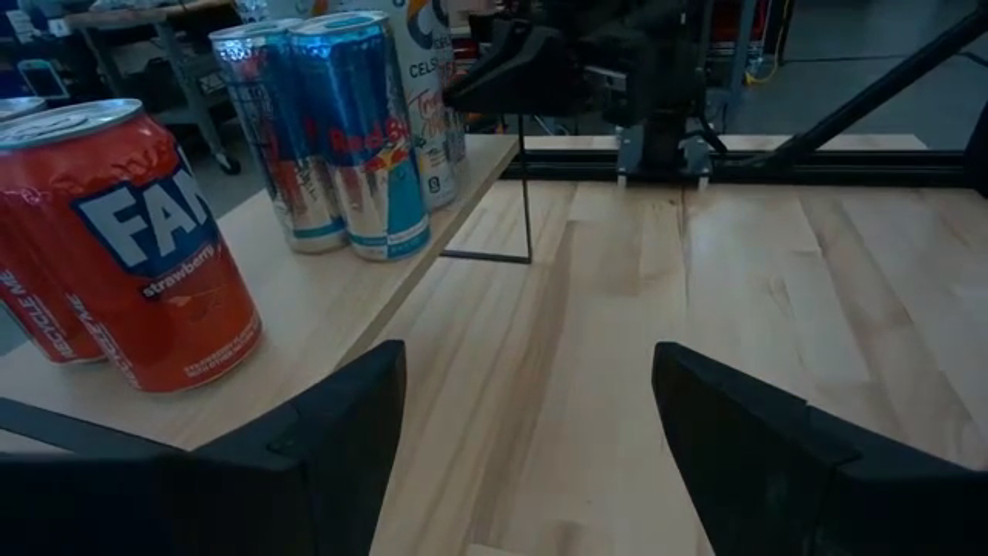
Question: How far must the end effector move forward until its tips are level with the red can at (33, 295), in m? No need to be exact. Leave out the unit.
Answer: 0.11

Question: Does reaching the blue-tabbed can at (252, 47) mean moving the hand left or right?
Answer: left

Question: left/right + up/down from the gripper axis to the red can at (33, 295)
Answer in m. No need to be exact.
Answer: left by 0.22, down by 0.03

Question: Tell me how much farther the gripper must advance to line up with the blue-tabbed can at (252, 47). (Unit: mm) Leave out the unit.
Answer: 191

